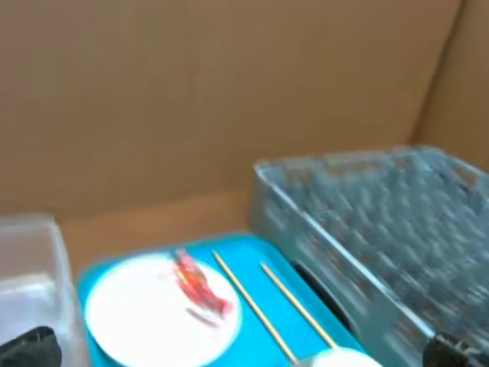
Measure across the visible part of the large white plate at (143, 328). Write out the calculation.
True size ≈ 18.7 cm
Opposite edges: (88, 299), (236, 332)
Apparent size = √((236 - 88)² + (332 - 299)²) = 152 px
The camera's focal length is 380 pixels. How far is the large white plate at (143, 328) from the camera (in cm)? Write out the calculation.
Depth = focal length · true size / apparent size = 380 · 18.7 / 152 = 46.8 cm
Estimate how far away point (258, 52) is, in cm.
67.4
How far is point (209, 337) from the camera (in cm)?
46.9
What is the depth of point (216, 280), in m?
0.536
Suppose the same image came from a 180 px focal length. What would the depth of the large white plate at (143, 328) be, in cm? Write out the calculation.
Depth = focal length · true size / apparent size = 180 · 18.7 / 152 = 22.1 cm
